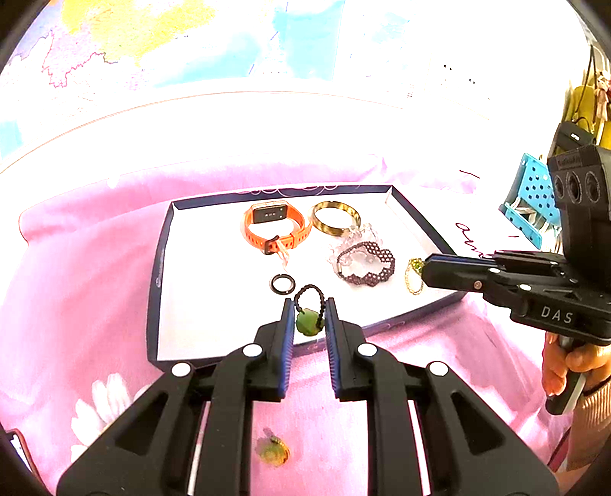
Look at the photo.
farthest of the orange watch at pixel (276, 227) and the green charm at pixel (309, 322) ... orange watch
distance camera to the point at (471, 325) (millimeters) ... 193
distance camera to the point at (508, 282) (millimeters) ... 94
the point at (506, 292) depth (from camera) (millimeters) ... 91
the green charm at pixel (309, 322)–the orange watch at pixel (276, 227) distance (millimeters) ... 160
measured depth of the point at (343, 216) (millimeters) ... 297
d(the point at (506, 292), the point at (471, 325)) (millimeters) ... 135
